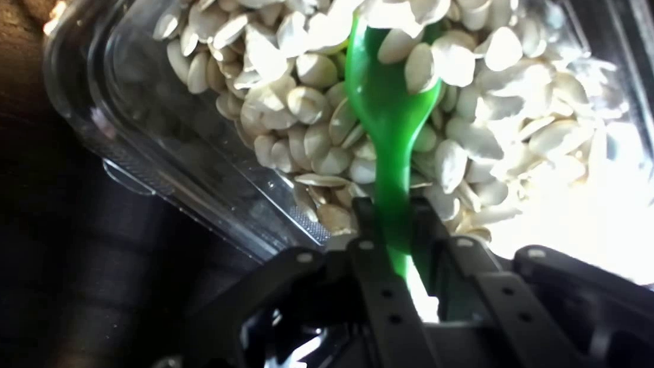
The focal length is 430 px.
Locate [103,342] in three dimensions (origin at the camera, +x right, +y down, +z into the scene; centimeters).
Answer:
(-14.5, 10.3, 28.2)

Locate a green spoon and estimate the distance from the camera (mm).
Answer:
(395,128), 147 mm

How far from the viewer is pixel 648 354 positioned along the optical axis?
0.323 feet

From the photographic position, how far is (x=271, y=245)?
0.812 feet

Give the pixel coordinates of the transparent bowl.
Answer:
[164,120]

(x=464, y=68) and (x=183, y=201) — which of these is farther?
(x=183, y=201)

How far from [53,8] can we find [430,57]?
0.142 m

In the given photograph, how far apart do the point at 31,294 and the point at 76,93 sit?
13.8 cm

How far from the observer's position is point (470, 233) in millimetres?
174

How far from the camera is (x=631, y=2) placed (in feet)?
0.619

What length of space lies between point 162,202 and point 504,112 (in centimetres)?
16.6

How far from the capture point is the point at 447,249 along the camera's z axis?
0.420ft

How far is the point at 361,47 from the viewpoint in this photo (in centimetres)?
14.2

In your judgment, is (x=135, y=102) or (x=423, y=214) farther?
(x=135, y=102)

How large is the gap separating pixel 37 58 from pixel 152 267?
12.5cm

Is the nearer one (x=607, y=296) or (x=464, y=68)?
(x=607, y=296)

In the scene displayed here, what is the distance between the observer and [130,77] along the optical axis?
18.2cm

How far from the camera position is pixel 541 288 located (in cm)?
11.6

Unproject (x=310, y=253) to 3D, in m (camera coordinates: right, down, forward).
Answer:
(-0.005, 0.019, 0.121)
